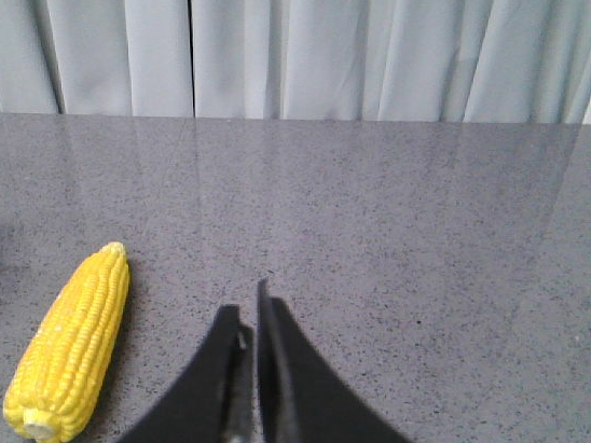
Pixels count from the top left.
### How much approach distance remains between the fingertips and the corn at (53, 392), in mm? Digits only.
144

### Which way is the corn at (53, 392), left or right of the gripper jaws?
left

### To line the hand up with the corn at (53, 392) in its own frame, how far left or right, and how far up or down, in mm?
left by 111; down by 138

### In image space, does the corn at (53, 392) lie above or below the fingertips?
below

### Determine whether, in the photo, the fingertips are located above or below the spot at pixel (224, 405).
above

